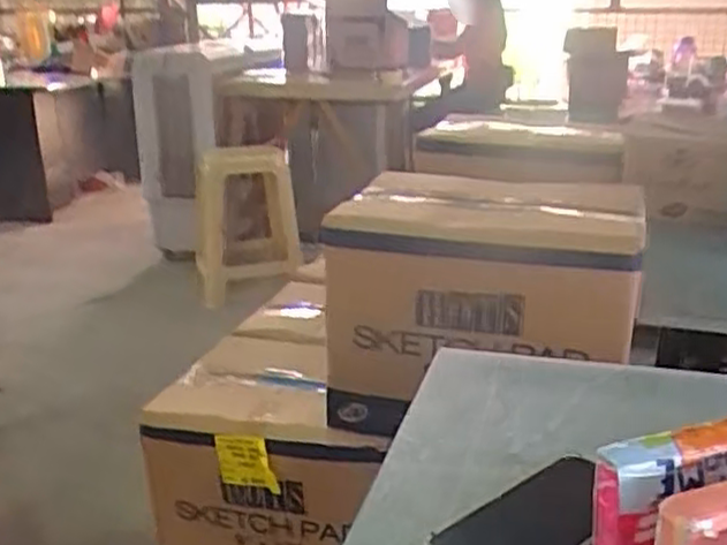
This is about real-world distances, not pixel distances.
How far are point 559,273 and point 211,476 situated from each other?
2.456 feet

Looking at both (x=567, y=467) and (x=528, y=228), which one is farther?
(x=528, y=228)

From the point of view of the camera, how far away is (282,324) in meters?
1.95

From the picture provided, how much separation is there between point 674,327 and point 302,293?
95.7 cm

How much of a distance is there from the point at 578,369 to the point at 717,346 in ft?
2.12

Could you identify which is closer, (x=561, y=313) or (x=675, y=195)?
(x=561, y=313)

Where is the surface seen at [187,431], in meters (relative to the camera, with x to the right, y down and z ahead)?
(-0.320, 0.289, 1.495)

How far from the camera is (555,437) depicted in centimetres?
71.0

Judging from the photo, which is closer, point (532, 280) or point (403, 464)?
point (403, 464)

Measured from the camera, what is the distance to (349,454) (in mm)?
1391

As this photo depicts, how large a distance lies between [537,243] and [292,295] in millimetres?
889

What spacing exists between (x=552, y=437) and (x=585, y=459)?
0.07 meters

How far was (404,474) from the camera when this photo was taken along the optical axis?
65.3 cm

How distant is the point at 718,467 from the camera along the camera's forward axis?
0.48 metres

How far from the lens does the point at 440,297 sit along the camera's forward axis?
1.25m

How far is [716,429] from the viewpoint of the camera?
48.0cm

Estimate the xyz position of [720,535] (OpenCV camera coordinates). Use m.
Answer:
(0.181, 0.133, 0.408)

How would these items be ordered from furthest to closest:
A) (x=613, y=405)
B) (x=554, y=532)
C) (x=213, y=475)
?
(x=213, y=475), (x=613, y=405), (x=554, y=532)

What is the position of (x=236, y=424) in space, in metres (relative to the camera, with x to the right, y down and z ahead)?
(-0.223, 0.268, 1.443)

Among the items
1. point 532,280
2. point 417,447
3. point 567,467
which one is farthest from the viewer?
point 532,280

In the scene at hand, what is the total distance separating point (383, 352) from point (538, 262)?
29.4cm

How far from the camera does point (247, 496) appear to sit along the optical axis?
59.05 inches

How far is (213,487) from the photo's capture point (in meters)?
1.52
